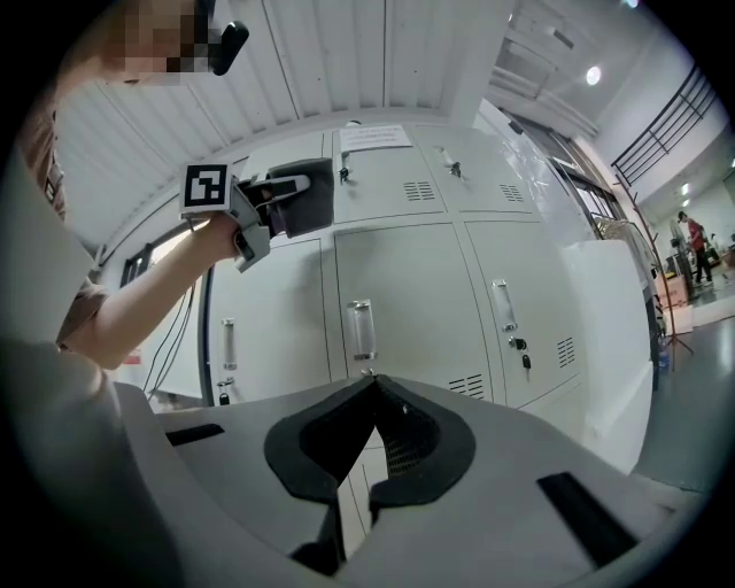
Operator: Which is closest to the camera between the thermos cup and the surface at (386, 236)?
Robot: Not found
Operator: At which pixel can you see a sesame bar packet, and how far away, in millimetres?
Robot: Not in frame
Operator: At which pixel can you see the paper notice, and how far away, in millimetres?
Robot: (373, 139), 433mm
